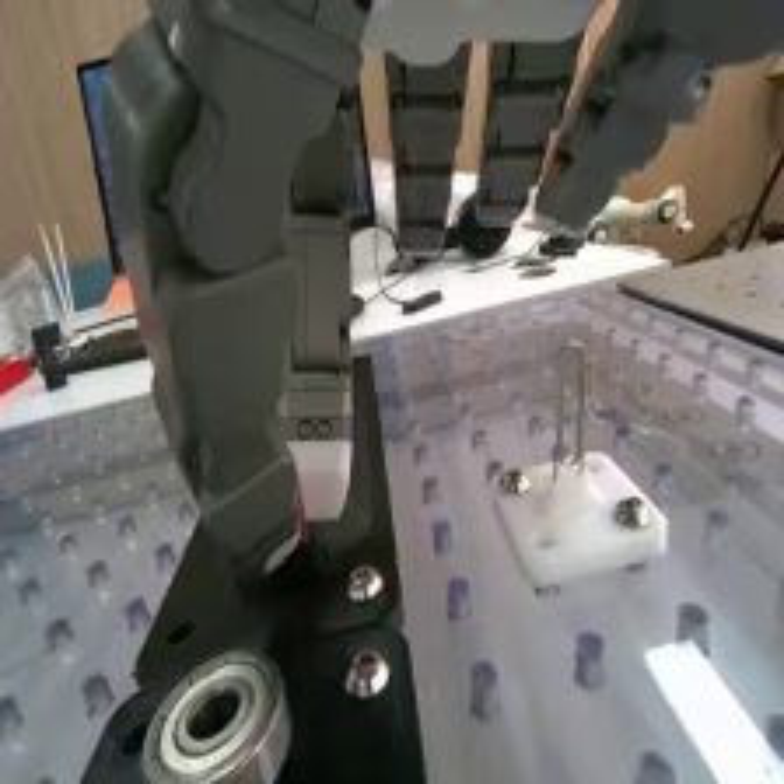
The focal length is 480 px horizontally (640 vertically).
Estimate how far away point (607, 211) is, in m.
2.382
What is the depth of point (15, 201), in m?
2.513
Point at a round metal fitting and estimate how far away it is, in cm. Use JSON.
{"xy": [197, 722], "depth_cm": 8.4}
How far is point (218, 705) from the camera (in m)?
0.087
